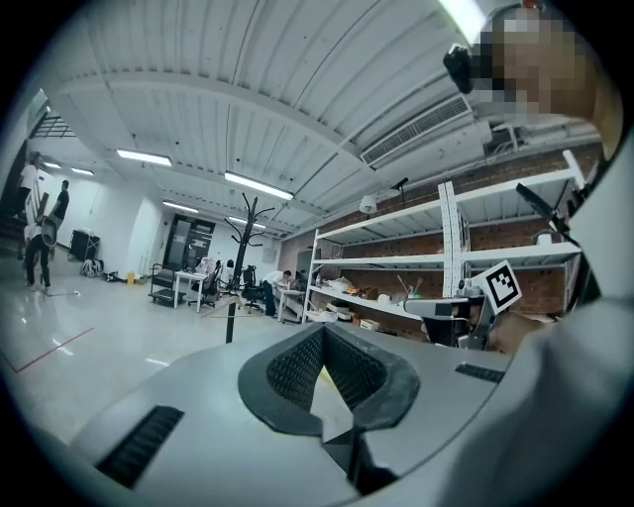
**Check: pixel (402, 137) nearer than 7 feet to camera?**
Yep.

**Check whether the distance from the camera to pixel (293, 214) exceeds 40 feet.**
Nope.

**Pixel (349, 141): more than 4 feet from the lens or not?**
Yep.

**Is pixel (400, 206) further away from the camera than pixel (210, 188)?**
Nope.

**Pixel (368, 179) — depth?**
About 7.7 feet.

